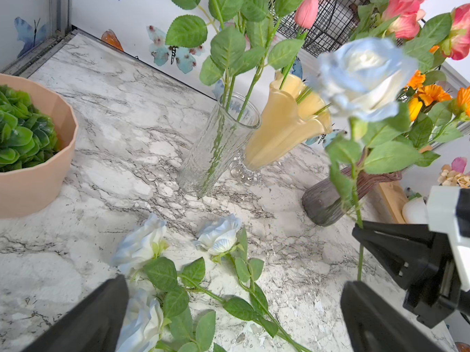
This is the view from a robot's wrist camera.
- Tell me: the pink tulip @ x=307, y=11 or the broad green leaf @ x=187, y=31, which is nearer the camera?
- the broad green leaf
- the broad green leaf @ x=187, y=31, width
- 4.5 cm
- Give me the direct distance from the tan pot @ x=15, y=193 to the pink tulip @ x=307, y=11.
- 46.3 cm
